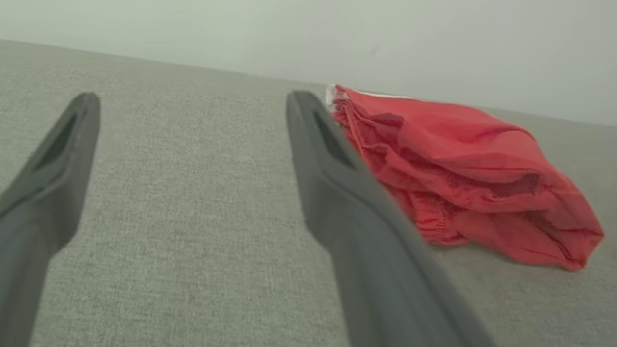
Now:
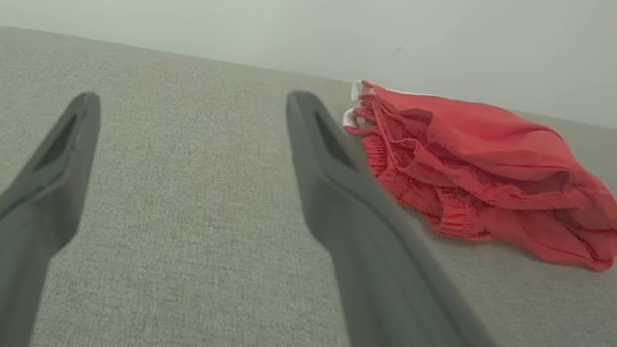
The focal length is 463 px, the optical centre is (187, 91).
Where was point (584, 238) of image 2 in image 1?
[557, 239]
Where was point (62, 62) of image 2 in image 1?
[33, 74]
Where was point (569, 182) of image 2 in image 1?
[540, 183]
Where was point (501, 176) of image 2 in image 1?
[472, 179]
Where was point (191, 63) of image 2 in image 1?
[165, 71]
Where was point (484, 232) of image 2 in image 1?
[458, 236]
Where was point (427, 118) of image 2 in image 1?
[398, 122]
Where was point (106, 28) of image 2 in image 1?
[80, 36]
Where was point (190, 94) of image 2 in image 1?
[163, 103]
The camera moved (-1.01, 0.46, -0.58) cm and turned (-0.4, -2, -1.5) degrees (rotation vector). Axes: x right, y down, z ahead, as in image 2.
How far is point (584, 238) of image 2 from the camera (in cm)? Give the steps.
In image 1: (557, 239)
Lens distortion: too large to triangulate
Depth by eye: about 28.0 cm
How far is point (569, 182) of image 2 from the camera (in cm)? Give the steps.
In image 1: (540, 183)
Lens distortion: too large to triangulate
Depth by eye: about 25.6 cm
